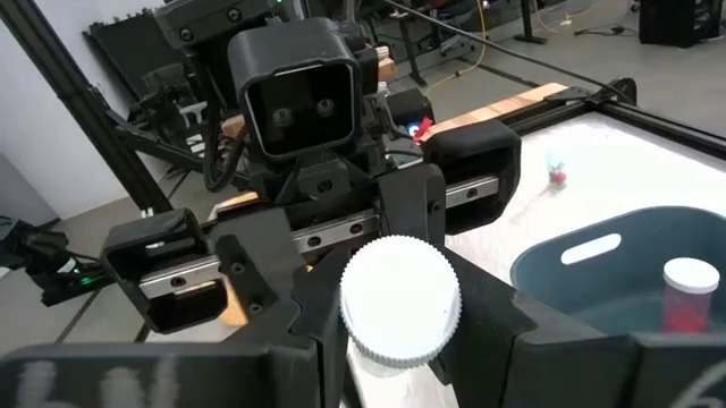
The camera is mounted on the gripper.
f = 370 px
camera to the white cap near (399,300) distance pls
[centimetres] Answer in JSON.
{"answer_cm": 7.4}
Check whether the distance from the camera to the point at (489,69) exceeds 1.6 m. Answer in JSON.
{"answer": true}
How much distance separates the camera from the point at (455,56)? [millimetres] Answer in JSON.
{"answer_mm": 4235}
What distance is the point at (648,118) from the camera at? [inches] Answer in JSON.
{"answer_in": 19.5}
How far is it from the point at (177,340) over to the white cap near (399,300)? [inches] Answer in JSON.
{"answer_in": 18.6}
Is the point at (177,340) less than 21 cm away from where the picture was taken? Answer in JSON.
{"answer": false}
